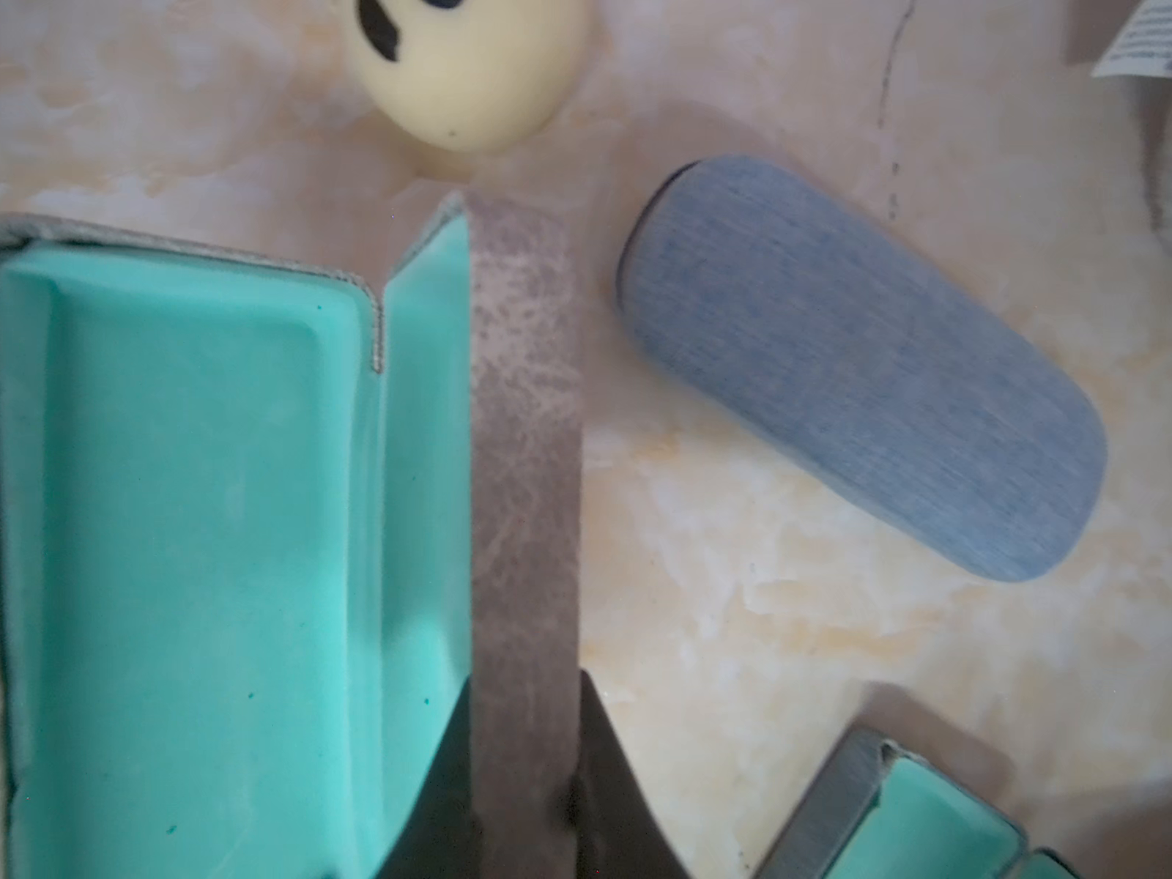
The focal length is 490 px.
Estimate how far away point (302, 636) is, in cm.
11.1
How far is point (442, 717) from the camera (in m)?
0.103
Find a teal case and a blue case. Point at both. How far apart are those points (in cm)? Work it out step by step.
Teal case: at (195, 531), depth ≈ 10.0 cm
Blue case: at (864, 380), depth ≈ 13.9 cm
Difference in the image plane ≈ 16.7 cm
Depth difference = 13.9 − 10.0 = 3.9 cm
Distance = √(difference in the image plane² + depth difference²) = √(16.7² + 3.9²) = 17.1 cm
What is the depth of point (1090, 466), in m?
0.152
